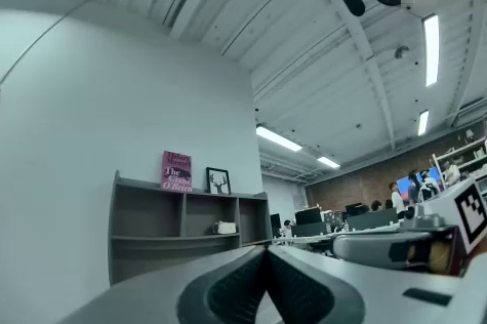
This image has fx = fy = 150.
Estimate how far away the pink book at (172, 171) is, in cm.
78.1
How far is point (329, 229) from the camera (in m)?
2.45
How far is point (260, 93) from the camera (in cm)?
217.0
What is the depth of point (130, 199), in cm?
59.1
